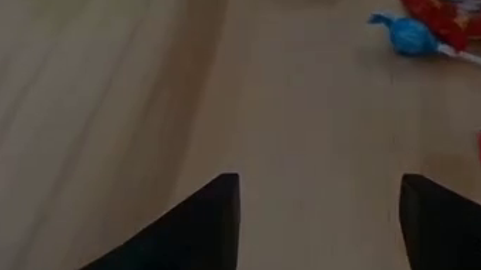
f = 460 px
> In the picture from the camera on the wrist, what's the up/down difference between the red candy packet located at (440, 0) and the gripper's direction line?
up 2.9cm
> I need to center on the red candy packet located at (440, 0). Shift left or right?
right
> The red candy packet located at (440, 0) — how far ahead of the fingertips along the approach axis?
roughly 17.7cm
